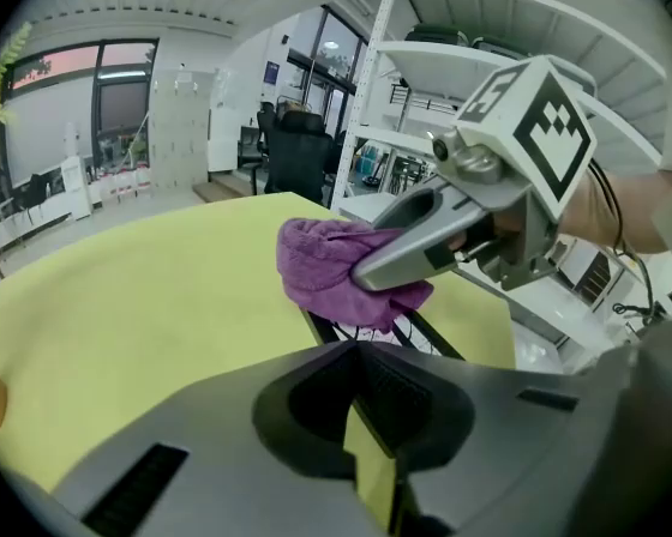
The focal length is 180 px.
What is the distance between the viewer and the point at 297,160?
51.49 inches

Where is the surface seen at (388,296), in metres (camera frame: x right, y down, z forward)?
(0.043, 0.024, 0.148)

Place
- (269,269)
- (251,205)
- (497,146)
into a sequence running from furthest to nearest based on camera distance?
(251,205) → (269,269) → (497,146)

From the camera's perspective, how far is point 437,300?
239mm

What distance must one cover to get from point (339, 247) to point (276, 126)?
1.573 metres

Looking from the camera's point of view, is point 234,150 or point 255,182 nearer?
point 255,182

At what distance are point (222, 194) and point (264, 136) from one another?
51.01 inches

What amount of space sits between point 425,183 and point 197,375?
0.246 m

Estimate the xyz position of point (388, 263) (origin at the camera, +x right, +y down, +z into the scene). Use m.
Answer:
(0.034, -0.003, 0.116)

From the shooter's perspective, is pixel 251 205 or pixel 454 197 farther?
pixel 251 205

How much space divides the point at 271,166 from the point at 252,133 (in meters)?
2.482

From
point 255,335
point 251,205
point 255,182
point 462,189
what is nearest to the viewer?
point 462,189

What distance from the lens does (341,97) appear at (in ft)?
13.745

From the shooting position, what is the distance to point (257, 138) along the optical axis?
292.1 centimetres

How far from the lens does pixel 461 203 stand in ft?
0.298

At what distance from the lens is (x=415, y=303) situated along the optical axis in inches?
6.27

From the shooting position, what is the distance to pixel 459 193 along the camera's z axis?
0.318 ft

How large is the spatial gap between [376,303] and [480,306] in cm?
22.7

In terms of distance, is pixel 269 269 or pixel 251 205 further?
pixel 251 205

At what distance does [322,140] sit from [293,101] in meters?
3.489

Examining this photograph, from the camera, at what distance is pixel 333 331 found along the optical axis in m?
0.161

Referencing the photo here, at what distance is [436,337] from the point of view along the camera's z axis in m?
0.176

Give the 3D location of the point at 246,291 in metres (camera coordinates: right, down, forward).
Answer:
(-0.099, 0.027, 0.192)
